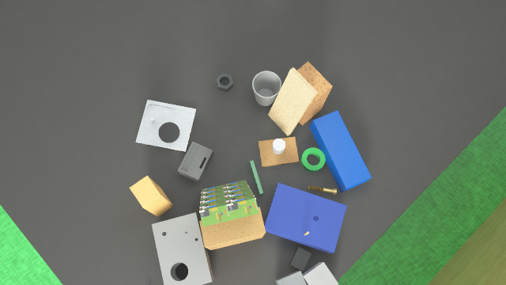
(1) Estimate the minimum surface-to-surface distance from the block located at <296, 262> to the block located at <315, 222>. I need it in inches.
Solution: Around 0.4 inches
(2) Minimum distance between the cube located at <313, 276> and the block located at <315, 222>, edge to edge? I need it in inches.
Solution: Around 1.0 inches
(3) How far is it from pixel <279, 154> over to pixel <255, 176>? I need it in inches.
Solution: Around 3.2 inches
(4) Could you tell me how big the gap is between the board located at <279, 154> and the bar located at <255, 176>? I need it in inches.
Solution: Around 0.7 inches
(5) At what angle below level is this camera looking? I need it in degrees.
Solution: Around 74°
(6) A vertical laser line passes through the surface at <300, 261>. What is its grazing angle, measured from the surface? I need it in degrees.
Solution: Around 90°
